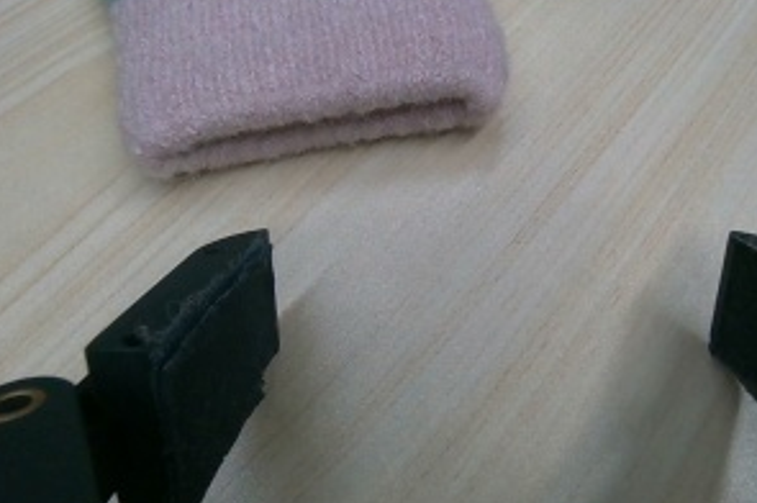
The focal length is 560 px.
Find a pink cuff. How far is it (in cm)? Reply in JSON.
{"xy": [301, 50], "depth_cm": 11.3}
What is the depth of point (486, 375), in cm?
10.1
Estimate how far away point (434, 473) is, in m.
0.093
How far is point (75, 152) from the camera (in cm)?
12.3
